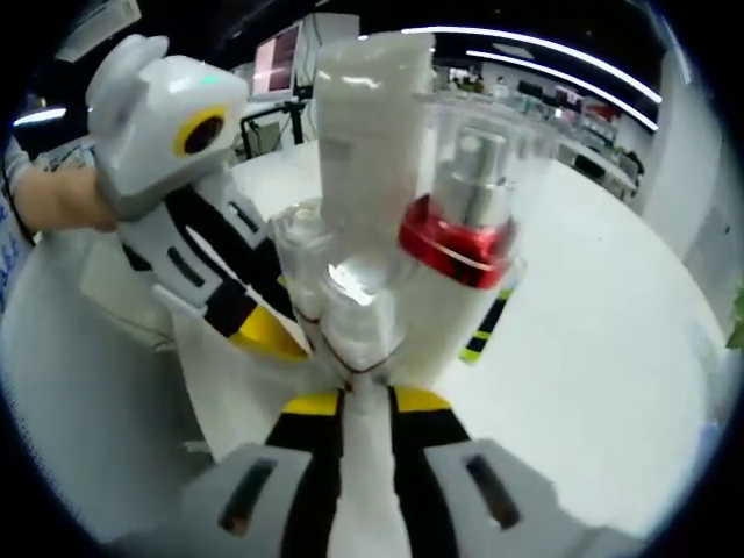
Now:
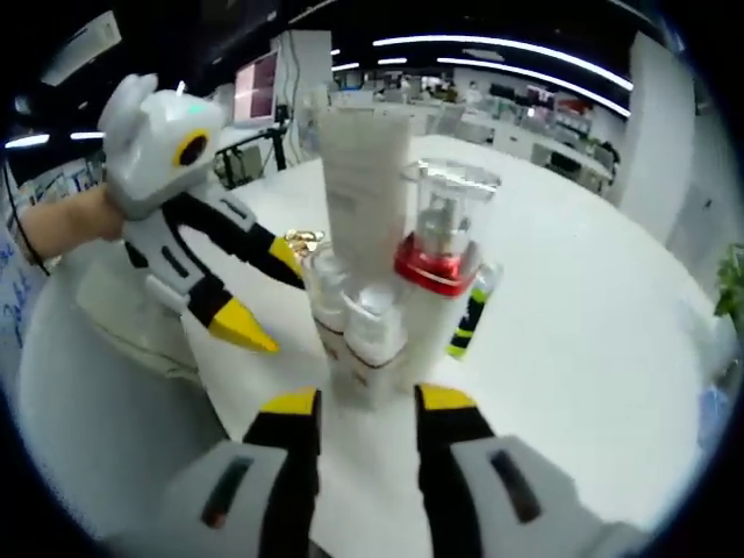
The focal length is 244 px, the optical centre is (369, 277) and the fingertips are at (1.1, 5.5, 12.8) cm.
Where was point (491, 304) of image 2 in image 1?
[511, 303]
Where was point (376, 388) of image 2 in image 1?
[363, 399]
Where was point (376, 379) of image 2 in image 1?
[362, 387]
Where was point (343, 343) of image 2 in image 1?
[320, 335]
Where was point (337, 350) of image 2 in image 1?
[315, 343]
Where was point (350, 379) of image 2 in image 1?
[334, 382]
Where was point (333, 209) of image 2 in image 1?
[324, 161]
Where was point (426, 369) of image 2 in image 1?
[430, 375]
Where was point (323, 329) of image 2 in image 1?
[303, 315]
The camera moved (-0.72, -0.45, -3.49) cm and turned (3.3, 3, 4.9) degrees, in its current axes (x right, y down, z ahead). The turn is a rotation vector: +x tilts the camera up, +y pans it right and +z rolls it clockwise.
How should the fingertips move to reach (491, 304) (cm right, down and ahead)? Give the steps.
In image 1: (511, 303)
Lens distortion: too large to triangulate
Estimated depth ≈ 24.9 cm
Right of the camera ≈ 13.7 cm
Down from the camera ≈ 3.1 cm
Offset = (right, down, depth) - fingertips = (13.7, 3.1, 24.9) - (1.1, 5.5, 12.8) = (12.6, -2.4, 12.1) cm
Is that point where the fingertips would close? no
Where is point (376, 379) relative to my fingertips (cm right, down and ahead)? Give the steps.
In image 1: (362, 387)
Lens distortion: small
Without the rotation = (362, 387) rotated by (-3.3, -3, -4.9) degrees = (359, 405)
Parallax in y = 405 - 379 = 26 px
Pixels from centre = 405 - 277 = 128 px
Depth = (focal length · move down - pixels from centre · move ahead) / parallax = (244 · (-0.45) - 128 · (-3.49)) / 26 = (-109.8 - (-446.72)) / 26 = 336.92 / 26 = 13.0 cm
Right of the camera ≈ 0.4 cm
Down from the camera ≈ 5.8 cm
Offset = (right, down, depth) - fingertips = (0.4, 5.8, 13.0) - (1.1, 5.5, 12.8) = (-0.7, 0.3, 0.2) cm
Is that point where the fingertips would close? yes
